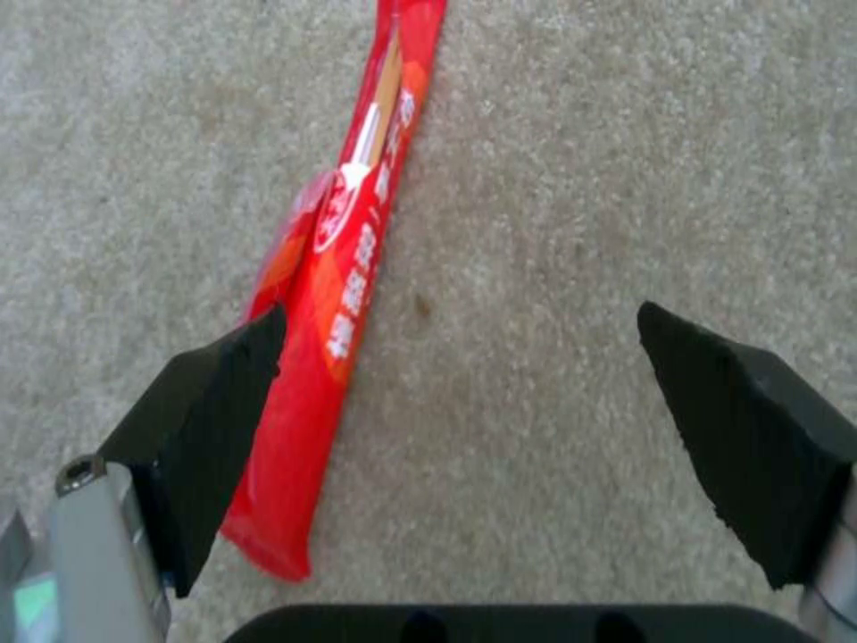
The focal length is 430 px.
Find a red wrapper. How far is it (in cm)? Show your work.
Location: (320, 271)
Edge pixels: (264, 265), (371, 291)
Span in the image = sqrt((371 - 264)^2 + (291 - 265)^2) = 110 px
Physical span: about 4.7 cm
Depth = focal length * physical span / span in the image = 430 * 4.7 / 110 = 18.4 cm
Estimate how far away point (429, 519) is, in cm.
16.8
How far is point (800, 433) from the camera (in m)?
0.074
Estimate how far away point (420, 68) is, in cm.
21.5
